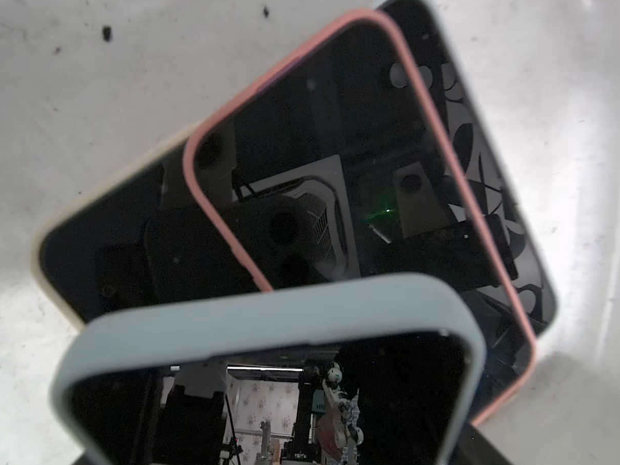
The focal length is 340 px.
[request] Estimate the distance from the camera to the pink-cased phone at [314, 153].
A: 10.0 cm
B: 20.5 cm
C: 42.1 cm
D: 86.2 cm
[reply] A
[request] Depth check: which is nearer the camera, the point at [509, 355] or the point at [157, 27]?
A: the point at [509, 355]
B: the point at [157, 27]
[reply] B
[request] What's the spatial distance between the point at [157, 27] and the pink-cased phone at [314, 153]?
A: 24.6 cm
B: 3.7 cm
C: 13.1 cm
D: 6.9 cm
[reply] D
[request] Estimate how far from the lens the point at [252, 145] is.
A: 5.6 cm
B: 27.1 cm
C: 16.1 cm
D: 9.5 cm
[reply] D
